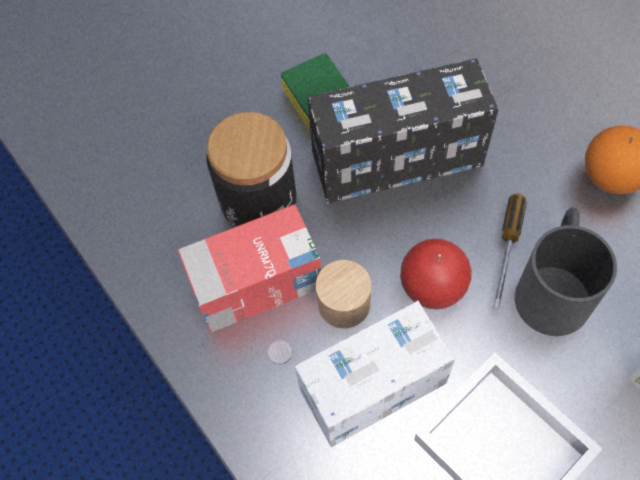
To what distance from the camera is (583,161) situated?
87.3cm

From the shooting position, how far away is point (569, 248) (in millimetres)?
775

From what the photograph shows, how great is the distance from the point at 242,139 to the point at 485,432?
1.151 ft

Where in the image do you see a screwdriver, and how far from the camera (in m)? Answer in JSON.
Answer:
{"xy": [510, 236], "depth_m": 0.820}

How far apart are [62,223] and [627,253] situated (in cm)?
58.2

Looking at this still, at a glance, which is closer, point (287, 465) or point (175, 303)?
point (287, 465)

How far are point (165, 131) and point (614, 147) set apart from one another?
1.552 ft

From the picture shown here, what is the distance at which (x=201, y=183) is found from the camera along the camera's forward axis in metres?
0.88

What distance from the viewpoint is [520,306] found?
78.8 cm

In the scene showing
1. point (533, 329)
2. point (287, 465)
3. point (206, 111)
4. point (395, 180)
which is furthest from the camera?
point (206, 111)

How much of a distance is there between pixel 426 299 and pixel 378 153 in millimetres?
149

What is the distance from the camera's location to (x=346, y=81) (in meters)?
0.93

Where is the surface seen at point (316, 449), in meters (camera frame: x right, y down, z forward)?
(-0.003, 0.191, 0.750)

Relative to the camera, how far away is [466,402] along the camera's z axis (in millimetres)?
761

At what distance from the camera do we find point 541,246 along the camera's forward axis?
757mm

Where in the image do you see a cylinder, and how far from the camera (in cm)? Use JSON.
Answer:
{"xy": [343, 293], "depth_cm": 76.6}

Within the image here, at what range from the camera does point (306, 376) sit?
27.66 inches

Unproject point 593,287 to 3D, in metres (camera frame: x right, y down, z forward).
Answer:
(0.261, 0.045, 0.783)

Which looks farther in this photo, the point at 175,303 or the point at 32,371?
the point at 32,371
